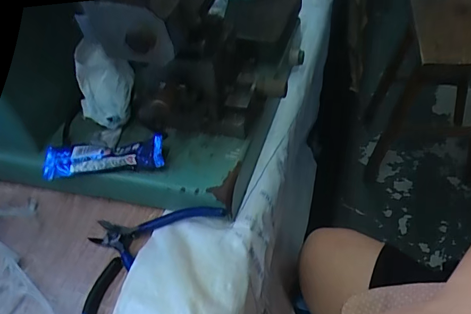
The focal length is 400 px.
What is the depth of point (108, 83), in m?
0.361
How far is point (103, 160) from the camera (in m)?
0.357
